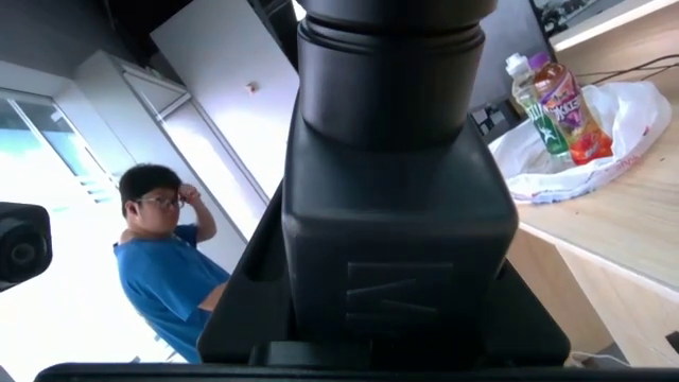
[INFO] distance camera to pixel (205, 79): 3409 mm.
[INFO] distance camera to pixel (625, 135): 508 mm.
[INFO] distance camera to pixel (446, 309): 66 mm.
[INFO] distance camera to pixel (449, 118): 63 mm.
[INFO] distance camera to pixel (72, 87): 2237 mm.
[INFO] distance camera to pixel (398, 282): 62 mm.
